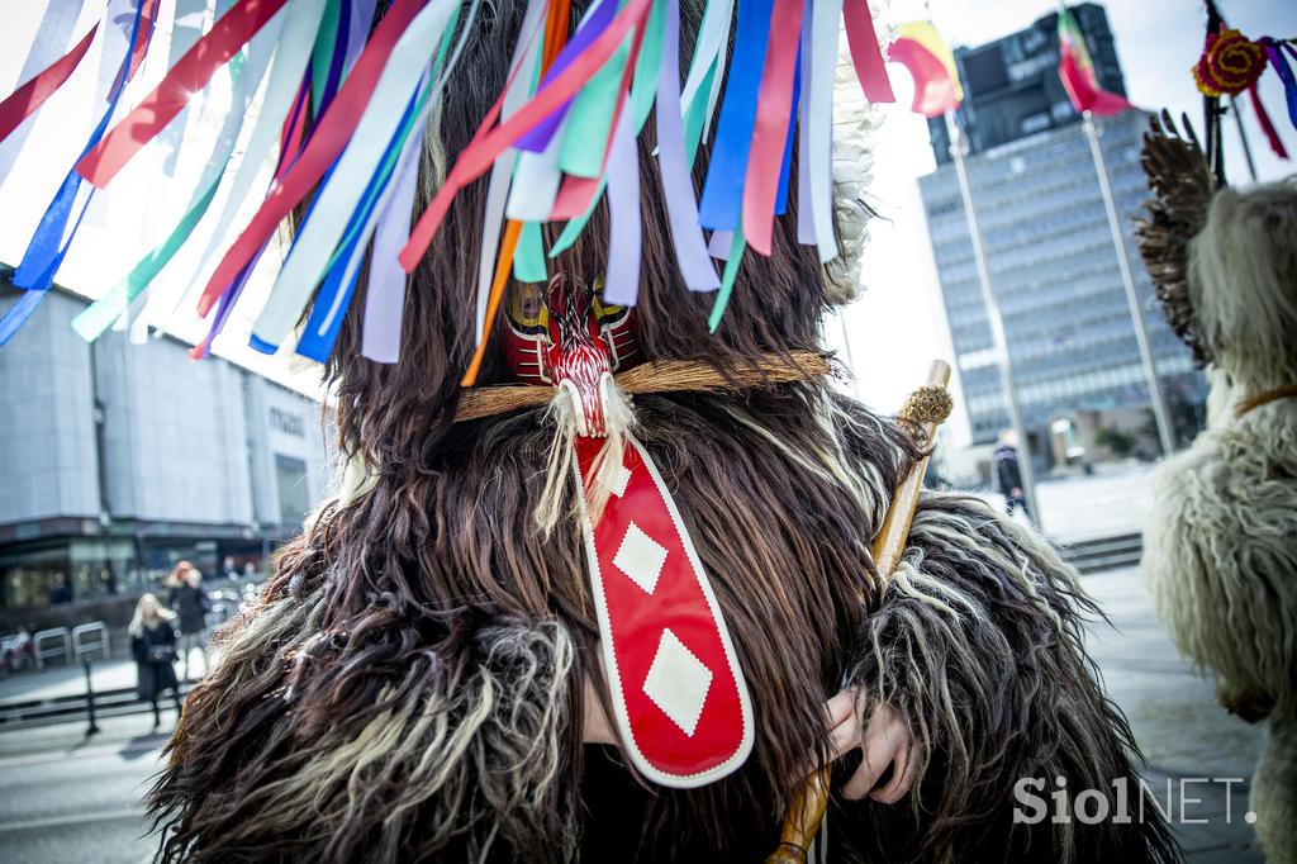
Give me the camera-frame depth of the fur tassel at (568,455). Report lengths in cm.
65.0 centimetres
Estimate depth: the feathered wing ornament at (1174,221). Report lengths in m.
1.262 metres
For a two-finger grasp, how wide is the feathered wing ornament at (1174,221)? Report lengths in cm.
9.8 centimetres
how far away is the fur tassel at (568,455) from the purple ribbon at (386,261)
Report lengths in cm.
18.2 centimetres
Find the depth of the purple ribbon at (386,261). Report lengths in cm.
56.6 centimetres
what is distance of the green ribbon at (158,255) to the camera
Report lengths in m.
0.633 metres
